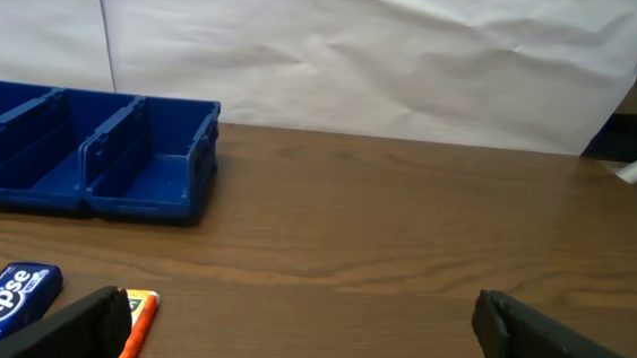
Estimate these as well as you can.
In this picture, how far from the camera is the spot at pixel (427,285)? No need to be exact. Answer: approx. 32 centimeters
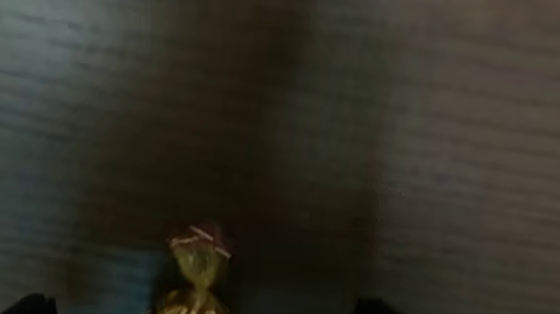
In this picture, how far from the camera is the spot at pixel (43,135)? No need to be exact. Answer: approx. 10 centimeters
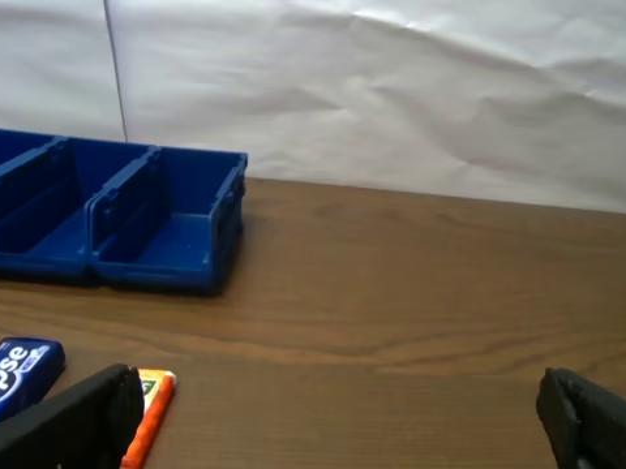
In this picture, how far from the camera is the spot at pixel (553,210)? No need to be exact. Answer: approx. 53 centimeters
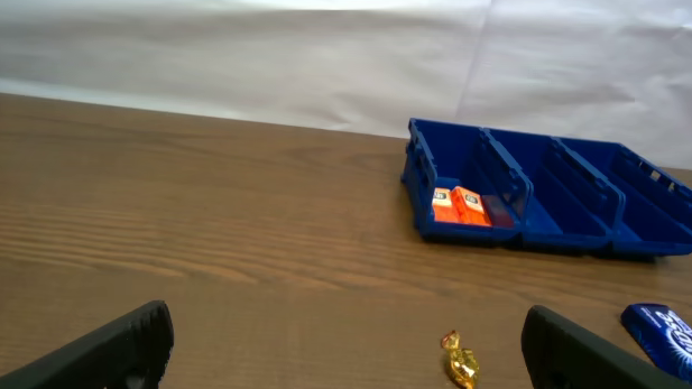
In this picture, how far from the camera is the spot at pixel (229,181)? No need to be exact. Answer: approx. 44 centimeters
